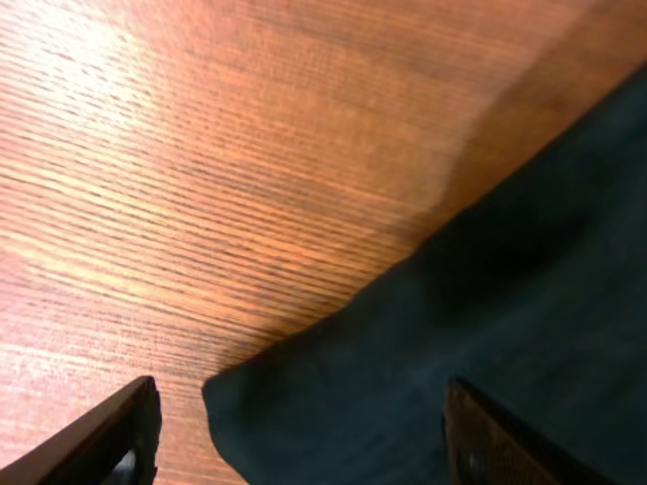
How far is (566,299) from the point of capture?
6.34 inches

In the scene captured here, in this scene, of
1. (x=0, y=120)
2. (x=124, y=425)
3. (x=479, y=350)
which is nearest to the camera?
(x=124, y=425)

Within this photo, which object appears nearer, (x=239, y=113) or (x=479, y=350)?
(x=239, y=113)

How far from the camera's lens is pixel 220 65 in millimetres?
134

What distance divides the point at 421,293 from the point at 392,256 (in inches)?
0.65

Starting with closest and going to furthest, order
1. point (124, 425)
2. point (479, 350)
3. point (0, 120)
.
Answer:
point (124, 425) → point (0, 120) → point (479, 350)

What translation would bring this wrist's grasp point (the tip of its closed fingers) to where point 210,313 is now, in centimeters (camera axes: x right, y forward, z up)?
(-3.5, 5.7, 0.9)

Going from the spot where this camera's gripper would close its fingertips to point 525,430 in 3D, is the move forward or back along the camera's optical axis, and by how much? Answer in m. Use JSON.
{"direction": "back", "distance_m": 0.025}

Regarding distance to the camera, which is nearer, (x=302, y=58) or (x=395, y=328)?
(x=302, y=58)

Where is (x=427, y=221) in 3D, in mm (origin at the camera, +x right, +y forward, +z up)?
(36, 152, 7)

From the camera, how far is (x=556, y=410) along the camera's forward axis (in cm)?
17.4

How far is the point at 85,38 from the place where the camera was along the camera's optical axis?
0.422ft

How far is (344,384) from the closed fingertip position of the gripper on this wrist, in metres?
0.068

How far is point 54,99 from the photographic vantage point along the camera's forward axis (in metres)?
0.131

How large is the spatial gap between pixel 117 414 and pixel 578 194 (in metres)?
0.154

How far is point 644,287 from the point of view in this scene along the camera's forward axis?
0.536 feet

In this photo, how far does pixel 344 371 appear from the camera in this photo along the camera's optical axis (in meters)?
0.158

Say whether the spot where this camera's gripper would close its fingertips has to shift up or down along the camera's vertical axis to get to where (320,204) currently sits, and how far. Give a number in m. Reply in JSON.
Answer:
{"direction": "up", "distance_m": 0.047}

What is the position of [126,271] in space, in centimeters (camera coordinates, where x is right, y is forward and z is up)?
(-6.7, 14.5, -1.0)

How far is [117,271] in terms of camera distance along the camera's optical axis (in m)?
0.145

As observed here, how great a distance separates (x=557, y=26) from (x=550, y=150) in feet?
0.127

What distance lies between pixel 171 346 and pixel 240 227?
0.164ft

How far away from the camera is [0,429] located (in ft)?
0.504

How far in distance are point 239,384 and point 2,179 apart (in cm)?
10.4

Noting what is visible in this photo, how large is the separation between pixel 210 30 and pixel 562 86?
0.376 feet

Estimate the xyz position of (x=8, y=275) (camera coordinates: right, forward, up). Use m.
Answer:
(-0.106, 0.142, -0.011)
